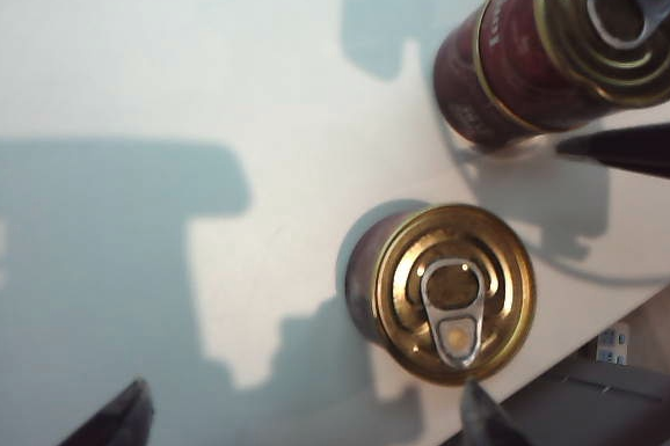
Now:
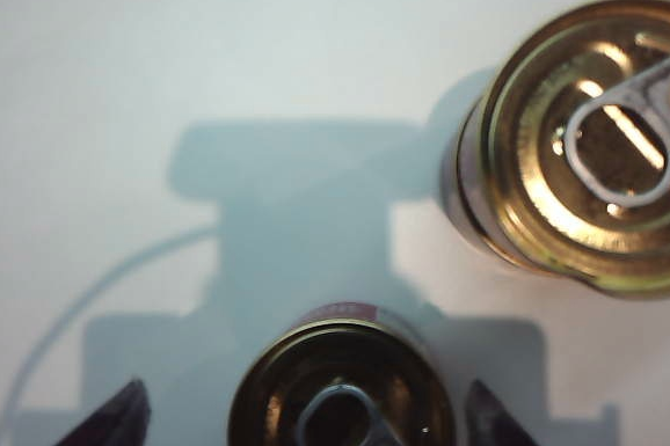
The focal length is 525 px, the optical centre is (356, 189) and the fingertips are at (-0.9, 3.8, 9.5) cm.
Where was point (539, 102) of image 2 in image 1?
out of view
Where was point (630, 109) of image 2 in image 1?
out of view
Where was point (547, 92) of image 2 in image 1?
out of view
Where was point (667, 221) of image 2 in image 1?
[640, 63]
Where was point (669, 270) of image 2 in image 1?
[642, 93]
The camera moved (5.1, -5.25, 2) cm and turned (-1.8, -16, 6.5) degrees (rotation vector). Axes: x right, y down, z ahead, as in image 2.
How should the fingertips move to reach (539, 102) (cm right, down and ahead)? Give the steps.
In image 1: out of view, so can't triangulate
Estimated depth: about 9.5 cm
Right of the camera = (x - centre x) * depth / focal length = (539 - 356) * 9.5 / 525 = 3.3 cm
Down from the camera = (y - centre y) * depth / focal length = (102 - 189) * 9.5 / 525 = -1.6 cm
Offset = (right, down, depth) - fingertips = (3.3, -1.6, 9.5) - (-0.9, 3.8, 9.5) = (4.2, -5.4, 0.0) cm
Between the fingers? no
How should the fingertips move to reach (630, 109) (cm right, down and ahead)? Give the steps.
In image 1: out of view, so can't triangulate
Estimated depth: about 9.3 cm
Right of the camera = (x - centre x) * depth / focal length = (630 - 356) * 9.3 / 525 = 4.9 cm
Down from the camera = (y - centre y) * depth / focal length = (109 - 189) * 9.3 / 525 = -1.4 cm
Offset = (right, down, depth) - fingertips = (4.9, -1.4, 9.3) - (-0.9, 3.8, 9.5) = (5.8, -5.2, -0.2) cm
Between the fingers? no
